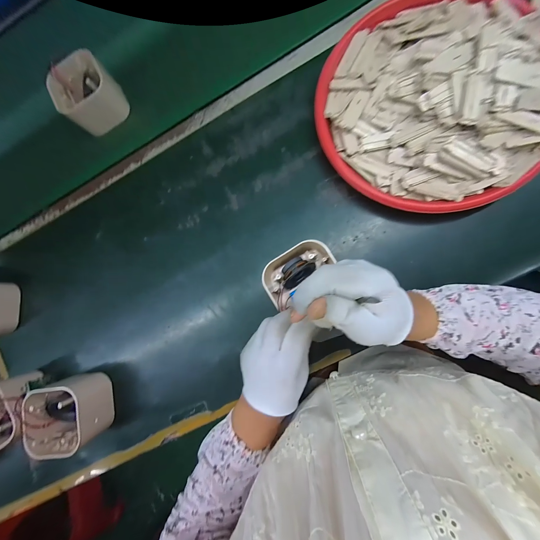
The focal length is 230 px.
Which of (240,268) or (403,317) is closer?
(403,317)

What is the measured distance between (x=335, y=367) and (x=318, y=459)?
0.175 metres

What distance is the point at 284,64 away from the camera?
36.1 centimetres

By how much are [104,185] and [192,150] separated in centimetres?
16.9

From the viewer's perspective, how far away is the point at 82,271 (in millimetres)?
392

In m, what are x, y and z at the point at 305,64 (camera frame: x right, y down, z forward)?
(0.053, -0.305, 0.346)

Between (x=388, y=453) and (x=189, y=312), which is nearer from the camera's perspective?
(x=388, y=453)

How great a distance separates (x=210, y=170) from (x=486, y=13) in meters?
0.406

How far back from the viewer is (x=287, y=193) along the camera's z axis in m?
0.351

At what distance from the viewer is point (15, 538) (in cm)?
72.8

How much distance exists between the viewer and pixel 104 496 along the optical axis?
1010 mm

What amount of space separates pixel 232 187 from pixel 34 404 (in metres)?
0.410

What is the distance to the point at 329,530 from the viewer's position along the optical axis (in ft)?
0.535

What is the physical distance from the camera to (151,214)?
0.374m

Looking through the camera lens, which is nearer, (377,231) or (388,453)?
(388,453)

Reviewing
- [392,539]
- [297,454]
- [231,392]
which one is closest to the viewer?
[392,539]

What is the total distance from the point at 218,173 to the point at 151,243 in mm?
153

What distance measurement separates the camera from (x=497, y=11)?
279mm

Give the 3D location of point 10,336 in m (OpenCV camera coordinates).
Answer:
(-0.454, 0.116, 0.406)

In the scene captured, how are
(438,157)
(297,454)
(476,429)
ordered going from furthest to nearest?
(438,157) → (297,454) → (476,429)

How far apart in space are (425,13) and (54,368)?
29.43 inches

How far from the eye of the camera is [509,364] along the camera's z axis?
0.244 metres

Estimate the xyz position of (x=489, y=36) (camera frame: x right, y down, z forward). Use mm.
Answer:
(249, -265, 264)
